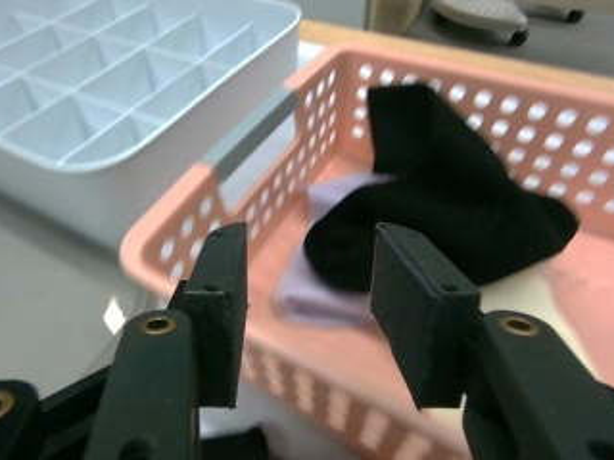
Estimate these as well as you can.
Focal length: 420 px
relative depth the spot at (x=517, y=175) wrt the spot at (x=22, y=332): 5.0 cm
the black sock at pixel (x=446, y=211) z-depth: 21.7 cm
camera proximity the spot at (x=4, y=125) vs the spot at (x=599, y=188): the spot at (x=599, y=188)
